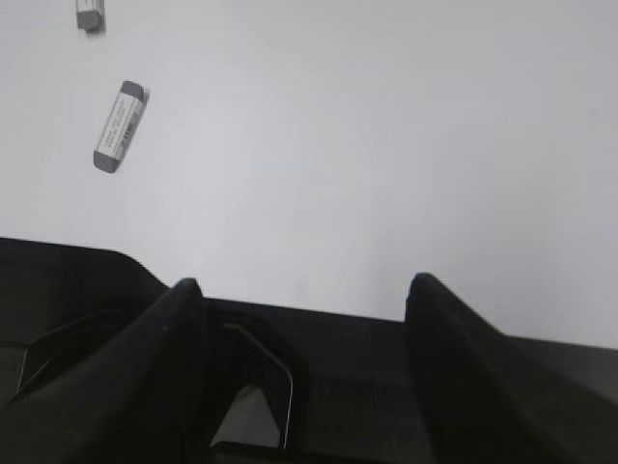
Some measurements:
- Tell me the distance from the camera to the spot at (x=170, y=247). I need it in centimetres. Use a full sentence.
- In camera coordinates, the spot at (x=170, y=247) has a depth of 33.9 centimeters.
- In this picture, how far from the camera is the eraser at (x=119, y=127)? I need it in centimetres. Use a full sentence.
- The depth of the eraser at (x=119, y=127) is 34.0 centimeters.
- I need to know: is the spot at (x=107, y=351) over 20 centimeters from the camera?
- No.
- I'd like the distance from the camera to the spot at (x=459, y=52). I need it in centimetres. Use a full sentence.
- The spot at (x=459, y=52) appears at a camera distance of 34.6 centimeters.
- What's the spatial distance between the eraser at (x=119, y=127) and the spot at (x=459, y=52)? I need it in centimetres. Use a full sentence.
- The eraser at (x=119, y=127) and the spot at (x=459, y=52) sit about 25.0 centimeters from each other.
- From this vantage point, how far off is the spot at (x=121, y=283)? I need it in centimetres. Use a full sentence.
- In camera coordinates, the spot at (x=121, y=283) has a depth of 35.4 centimeters.
- What's the range from the camera to the spot at (x=67, y=35)? I need it in centimetres. Use a full sentence.
- From the lens, the spot at (x=67, y=35) is about 35.8 centimeters away.
- I want to know how far the spot at (x=353, y=37) is from the camera. I need it in centimetres. Use a full sentence.
- The spot at (x=353, y=37) lies at roughly 35.0 centimeters from the camera.
